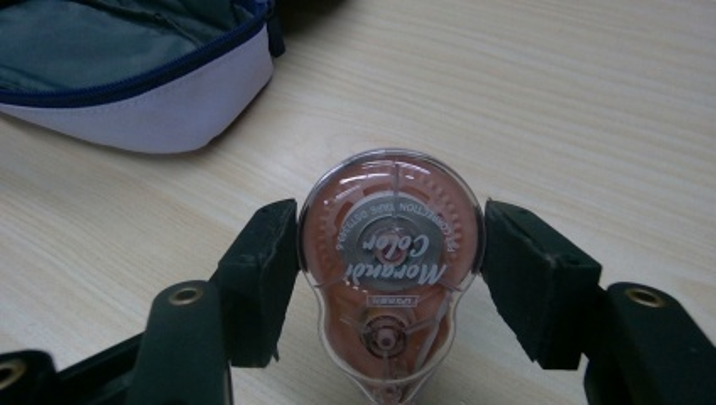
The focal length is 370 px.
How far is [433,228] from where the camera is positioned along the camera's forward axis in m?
0.086

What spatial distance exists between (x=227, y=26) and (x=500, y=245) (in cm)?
21.9

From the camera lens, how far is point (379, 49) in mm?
235

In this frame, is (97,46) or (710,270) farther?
(97,46)

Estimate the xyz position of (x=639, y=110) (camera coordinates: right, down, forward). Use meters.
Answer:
(0.156, -0.051, 0.201)

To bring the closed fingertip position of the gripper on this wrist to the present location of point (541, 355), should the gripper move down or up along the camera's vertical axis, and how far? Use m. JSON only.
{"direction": "down", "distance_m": 0.024}

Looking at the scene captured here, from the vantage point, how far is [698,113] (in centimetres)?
19.9

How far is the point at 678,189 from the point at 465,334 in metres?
0.129

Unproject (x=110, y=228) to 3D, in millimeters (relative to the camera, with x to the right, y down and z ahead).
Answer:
(-119, 13, 176)

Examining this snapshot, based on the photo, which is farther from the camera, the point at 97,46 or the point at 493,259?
the point at 97,46

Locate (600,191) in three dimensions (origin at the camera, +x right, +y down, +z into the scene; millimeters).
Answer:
(118, -5, 176)

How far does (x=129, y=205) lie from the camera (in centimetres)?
18.2

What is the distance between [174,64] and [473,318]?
165 millimetres

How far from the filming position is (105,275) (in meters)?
0.164

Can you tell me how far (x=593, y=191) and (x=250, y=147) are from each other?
0.175 meters

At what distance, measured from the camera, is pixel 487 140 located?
19.4 cm

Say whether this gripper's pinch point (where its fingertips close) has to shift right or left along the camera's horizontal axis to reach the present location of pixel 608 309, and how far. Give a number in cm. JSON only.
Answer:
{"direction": "right", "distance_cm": 3.6}

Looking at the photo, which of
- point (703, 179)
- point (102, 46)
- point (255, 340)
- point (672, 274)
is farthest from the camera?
point (102, 46)

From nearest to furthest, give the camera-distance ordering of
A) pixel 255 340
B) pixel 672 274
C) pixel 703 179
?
pixel 255 340 < pixel 672 274 < pixel 703 179

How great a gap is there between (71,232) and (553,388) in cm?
22.1

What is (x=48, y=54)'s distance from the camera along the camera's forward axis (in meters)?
0.231

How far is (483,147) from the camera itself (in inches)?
7.56

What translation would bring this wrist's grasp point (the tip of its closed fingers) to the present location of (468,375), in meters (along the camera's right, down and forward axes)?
(0.033, 0.059, 0.026)

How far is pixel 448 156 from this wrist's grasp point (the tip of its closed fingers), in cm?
9.2

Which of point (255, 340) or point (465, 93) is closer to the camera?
point (255, 340)

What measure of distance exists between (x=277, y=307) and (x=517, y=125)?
17.1 centimetres

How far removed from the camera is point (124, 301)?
158 millimetres
